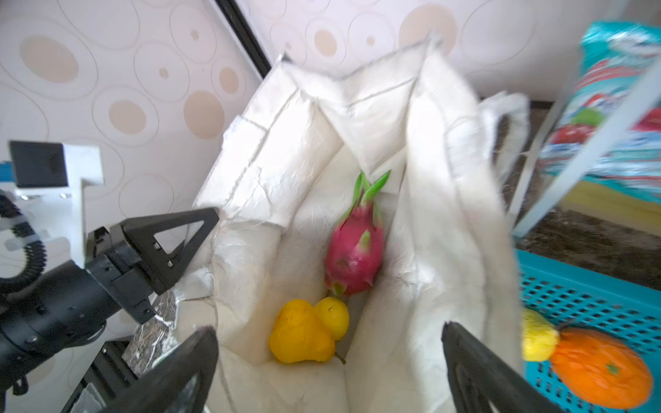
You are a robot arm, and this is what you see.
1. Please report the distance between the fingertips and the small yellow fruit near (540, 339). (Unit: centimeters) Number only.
27.9
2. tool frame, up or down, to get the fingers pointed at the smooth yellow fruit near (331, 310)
down
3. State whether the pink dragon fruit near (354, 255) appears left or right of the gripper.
right
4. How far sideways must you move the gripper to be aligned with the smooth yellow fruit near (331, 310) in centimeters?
right 0.5
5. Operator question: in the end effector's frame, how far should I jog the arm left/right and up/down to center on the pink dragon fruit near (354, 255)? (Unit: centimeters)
right 3.7 and down 11.6
